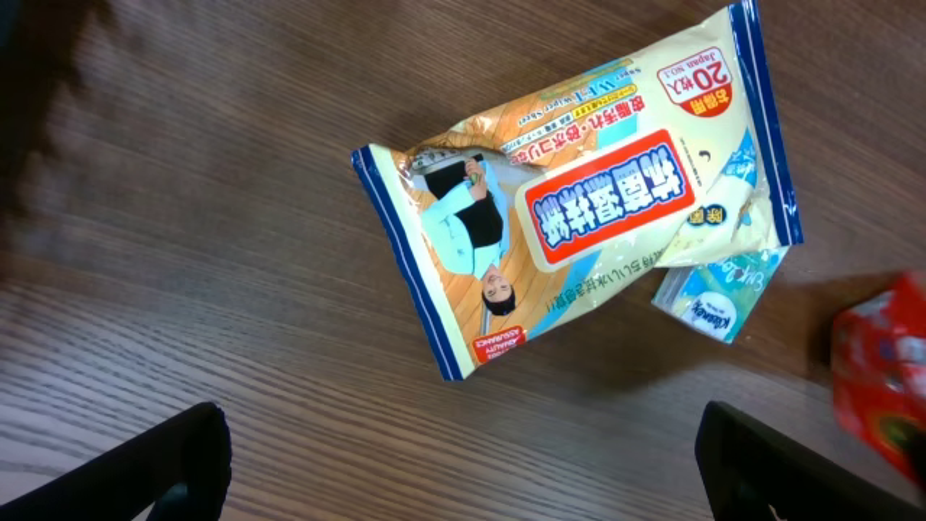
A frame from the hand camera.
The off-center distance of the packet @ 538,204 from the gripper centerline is 3.9 centimetres to the right.
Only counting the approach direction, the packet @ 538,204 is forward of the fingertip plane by 16.3 centimetres.
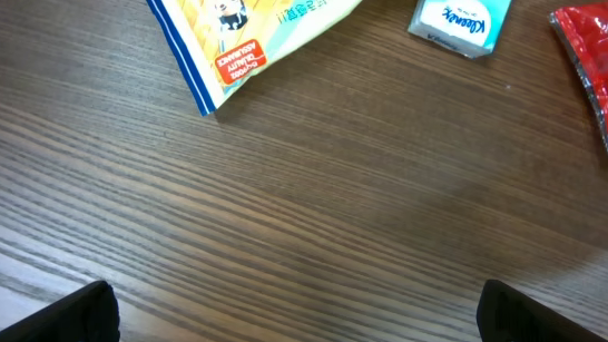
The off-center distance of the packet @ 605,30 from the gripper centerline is 20.7 centimetres to the right.
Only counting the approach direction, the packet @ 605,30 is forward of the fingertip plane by 18.8 centimetres.
